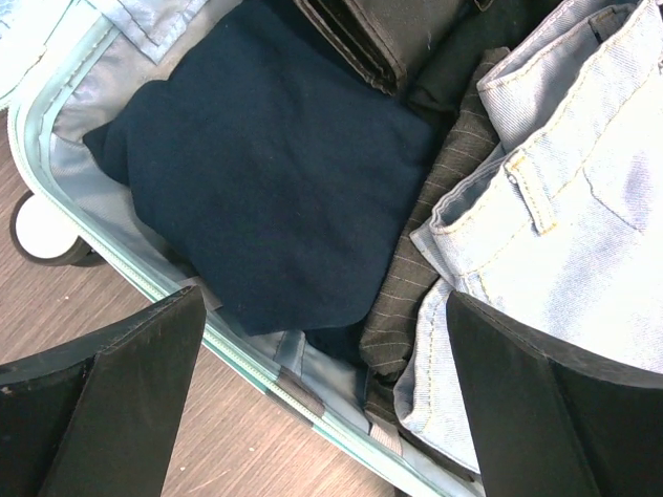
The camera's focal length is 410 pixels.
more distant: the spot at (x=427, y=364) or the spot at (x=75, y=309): The spot at (x=75, y=309)
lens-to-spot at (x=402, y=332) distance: 9.7 inches
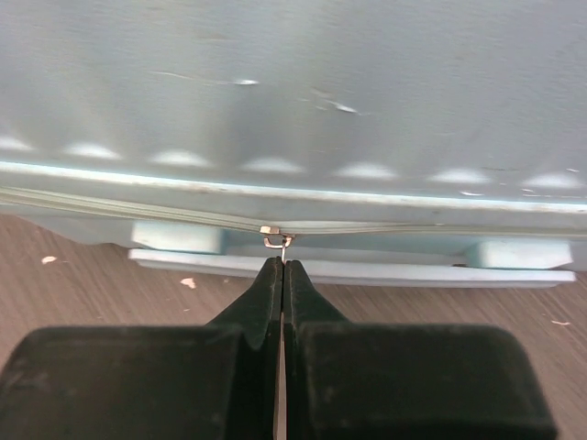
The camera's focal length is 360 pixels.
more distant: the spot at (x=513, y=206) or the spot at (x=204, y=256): The spot at (x=204, y=256)
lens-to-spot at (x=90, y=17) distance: 2.9 inches
